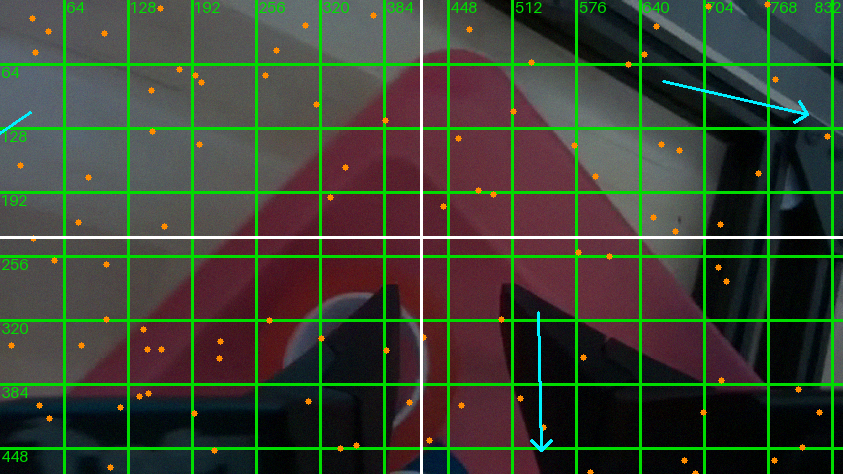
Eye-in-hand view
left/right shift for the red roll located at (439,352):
0.005 meters left
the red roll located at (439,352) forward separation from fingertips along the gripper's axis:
0.014 meters
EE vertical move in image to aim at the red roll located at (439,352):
down
